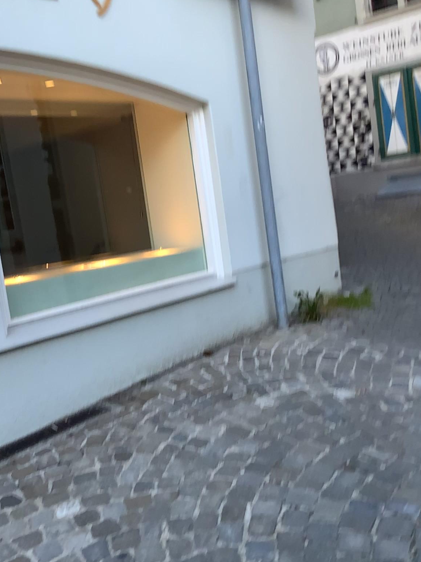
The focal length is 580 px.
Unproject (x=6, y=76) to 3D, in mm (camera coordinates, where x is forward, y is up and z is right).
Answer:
(2942, 1053, -1053)

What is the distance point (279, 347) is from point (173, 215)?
4.07 ft

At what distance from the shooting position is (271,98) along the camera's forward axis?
407 centimetres

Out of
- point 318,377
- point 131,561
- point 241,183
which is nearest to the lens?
point 131,561

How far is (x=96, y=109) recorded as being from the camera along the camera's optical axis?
393 cm

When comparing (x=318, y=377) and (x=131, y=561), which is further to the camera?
(x=318, y=377)

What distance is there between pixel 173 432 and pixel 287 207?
85.0 inches

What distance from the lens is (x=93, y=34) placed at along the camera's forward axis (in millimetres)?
3072

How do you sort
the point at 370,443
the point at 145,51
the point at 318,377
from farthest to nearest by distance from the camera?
the point at 145,51, the point at 318,377, the point at 370,443

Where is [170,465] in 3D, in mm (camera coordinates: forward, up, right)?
(2328, -722, -158)

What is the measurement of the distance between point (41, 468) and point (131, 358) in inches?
36.2

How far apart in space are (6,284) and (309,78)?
2.84 metres

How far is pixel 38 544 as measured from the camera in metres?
1.98

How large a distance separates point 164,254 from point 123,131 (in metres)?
1.13

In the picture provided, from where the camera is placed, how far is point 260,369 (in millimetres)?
3054

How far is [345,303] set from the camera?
12.3 feet

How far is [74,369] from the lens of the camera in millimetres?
3026

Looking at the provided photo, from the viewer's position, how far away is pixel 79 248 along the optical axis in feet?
10.7

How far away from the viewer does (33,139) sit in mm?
3732

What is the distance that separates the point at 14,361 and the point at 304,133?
272 cm

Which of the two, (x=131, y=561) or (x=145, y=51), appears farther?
(x=145, y=51)

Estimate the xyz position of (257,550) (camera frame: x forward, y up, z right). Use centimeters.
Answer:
(182, -82, 14)

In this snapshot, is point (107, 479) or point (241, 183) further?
point (241, 183)
